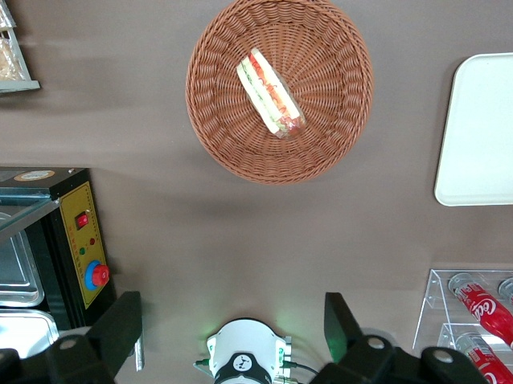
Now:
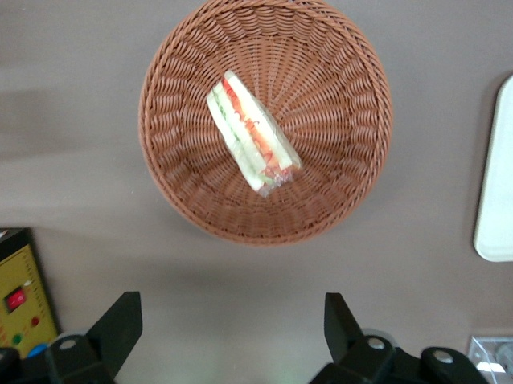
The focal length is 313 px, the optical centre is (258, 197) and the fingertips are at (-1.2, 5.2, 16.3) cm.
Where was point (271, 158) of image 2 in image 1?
[285, 111]
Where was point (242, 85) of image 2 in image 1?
[264, 59]
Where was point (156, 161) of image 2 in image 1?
[197, 114]
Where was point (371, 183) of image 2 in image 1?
[356, 138]
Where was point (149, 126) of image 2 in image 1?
[193, 87]
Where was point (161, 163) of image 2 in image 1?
[200, 117]
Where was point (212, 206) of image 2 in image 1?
[236, 153]
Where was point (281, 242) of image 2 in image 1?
[287, 181]
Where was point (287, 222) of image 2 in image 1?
[292, 167]
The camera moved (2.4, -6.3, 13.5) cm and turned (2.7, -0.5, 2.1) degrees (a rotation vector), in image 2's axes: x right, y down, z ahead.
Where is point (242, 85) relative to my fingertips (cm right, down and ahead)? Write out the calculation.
Same point in image 1: (264, 59)
Lens distortion: small
Without the rotation = (264, 59) rotated by (-2.7, 0.5, -2.1) degrees = (262, 76)
Shift in x = 262 - 242 = 20 px
Pixels from centre = 262 - 258 = 4 px
Depth = (focal length * move right - pixels from centre * move ahead) / shift = (313 * 2.4 - 4 * 13.5) / 20 = (751.2 - 54) / 20 = 697.2 / 20 = 34.9 cm
Right of the camera = (x - centre x) * depth / focal length = (242 - 258) * 34.9 / 313 = -1.8 cm
Down from the camera = (y - centre y) * depth / focal length = (85 - 197) * 34.9 / 313 = -12.5 cm
From the fingertips = (right, down, depth) - fingertips = (-1.8, -12.5, 34.9) - (-1.2, 5.2, 16.3) = (-0.6, -17.7, 18.6) cm
Is that point where the fingertips would close? no
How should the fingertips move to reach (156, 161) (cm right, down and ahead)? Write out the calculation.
Same point in image 1: (197, 114)
Lens distortion: small
Without the rotation = (197, 114) rotated by (-2.7, 0.5, -2.1) degrees = (198, 132)
Shift in x = 198 - 156 = 42 px
Pixels from centre = 198 - 258 = -60 px
Depth = (focal length * move right - pixels from centre * move ahead) / shift = (313 * 2.4 - (-60) * 13.5) / 42 = (751.2 - (-810)) / 42 = 1561.2 / 42 = 37.2 cm
Right of the camera = (x - centre x) * depth / focal length = (156 - 258) * 37.2 / 313 = -12.1 cm
Down from the camera = (y - centre y) * depth / focal length = (161 - 197) * 37.2 / 313 = -4.3 cm
From the fingertips = (right, down, depth) - fingertips = (-12.1, -4.3, 37.2) - (-1.2, 5.2, 16.3) = (-10.9, -9.5, 20.9) cm
Is that point where the fingertips would close? no
